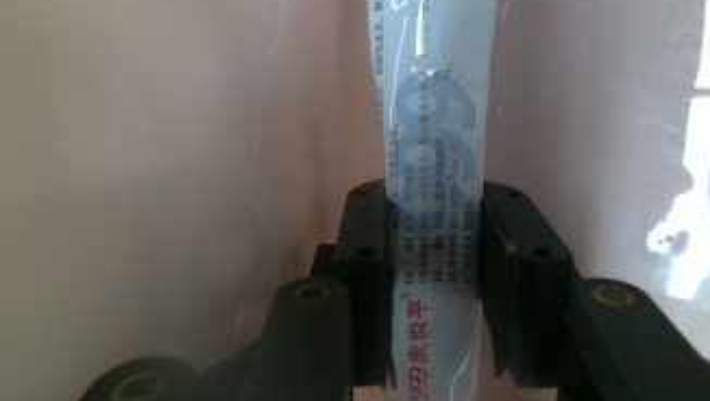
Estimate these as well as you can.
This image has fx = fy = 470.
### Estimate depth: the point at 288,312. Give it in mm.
I'd say 70mm.

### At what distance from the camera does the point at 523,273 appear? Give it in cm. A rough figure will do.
7cm, roughly.

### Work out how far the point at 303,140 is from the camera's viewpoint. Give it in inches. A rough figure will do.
The depth is 6in.

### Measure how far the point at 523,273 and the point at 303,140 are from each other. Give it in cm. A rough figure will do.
About 9cm apart.

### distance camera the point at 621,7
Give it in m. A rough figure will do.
Roughly 0.10m from the viewpoint.

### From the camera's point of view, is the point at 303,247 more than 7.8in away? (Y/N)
N

